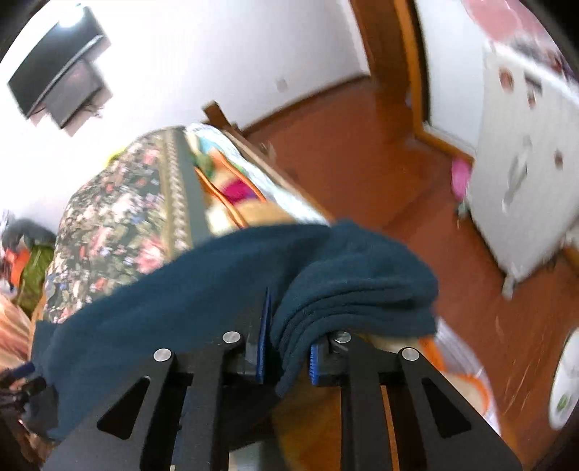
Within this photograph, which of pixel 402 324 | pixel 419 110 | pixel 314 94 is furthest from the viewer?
pixel 314 94

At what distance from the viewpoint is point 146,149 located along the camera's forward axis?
0.423 meters

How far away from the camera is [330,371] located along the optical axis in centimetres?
6.6

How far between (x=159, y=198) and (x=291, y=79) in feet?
5.248

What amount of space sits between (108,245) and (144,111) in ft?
4.201

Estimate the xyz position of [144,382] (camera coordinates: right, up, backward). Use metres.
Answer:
(-0.046, -0.047, -0.052)

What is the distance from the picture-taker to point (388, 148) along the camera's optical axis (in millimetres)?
963

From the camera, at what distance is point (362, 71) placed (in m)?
1.540

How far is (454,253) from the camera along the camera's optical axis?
1.923 ft

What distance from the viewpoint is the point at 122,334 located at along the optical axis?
14.3cm

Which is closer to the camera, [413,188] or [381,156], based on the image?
[413,188]

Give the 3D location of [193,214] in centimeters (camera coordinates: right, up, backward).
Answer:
(-10.7, 3.0, -24.9)

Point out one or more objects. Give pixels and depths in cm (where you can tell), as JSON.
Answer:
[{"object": "orange blanket", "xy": [452, 359]}, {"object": "pants", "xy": [203, 283], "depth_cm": 16.9}, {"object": "white cabinet", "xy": [525, 174]}, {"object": "wooden floor", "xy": [362, 145], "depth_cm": 104.1}]

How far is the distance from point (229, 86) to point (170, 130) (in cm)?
111.5

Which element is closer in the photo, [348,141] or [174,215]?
[174,215]

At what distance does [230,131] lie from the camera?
811mm

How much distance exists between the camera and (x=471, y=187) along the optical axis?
1.674 feet
